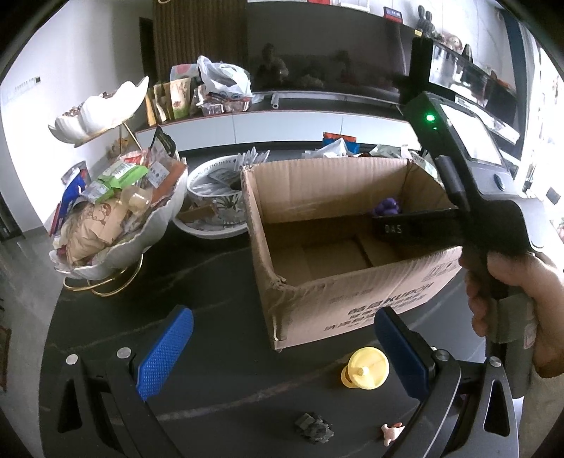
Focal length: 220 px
The range from the camera to the point at (297, 116) is 1096 millimeters.
From the look of it, the point at (184, 264) is 316 millimeters from the camera.
Between the point at (227, 283) and the point at (312, 156), the greater distance from the camera belongs to the point at (312, 156).
Comparing the point at (288, 235) and the point at (179, 104), the smaller distance from the camera belongs to the point at (288, 235).
